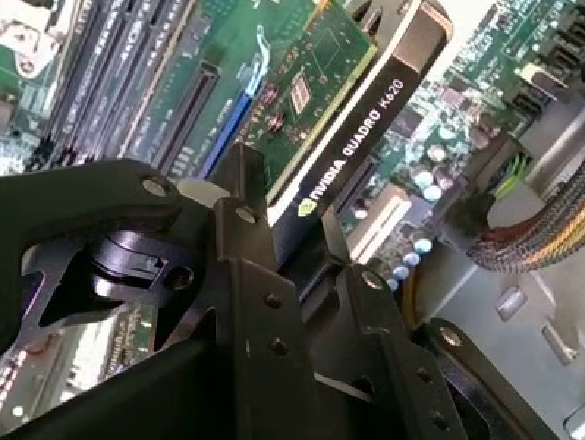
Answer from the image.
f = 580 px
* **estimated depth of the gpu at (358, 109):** 12.0 cm
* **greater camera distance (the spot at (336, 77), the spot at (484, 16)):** the spot at (484, 16)
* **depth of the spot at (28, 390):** 23.6 cm
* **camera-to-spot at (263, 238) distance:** 11.0 cm
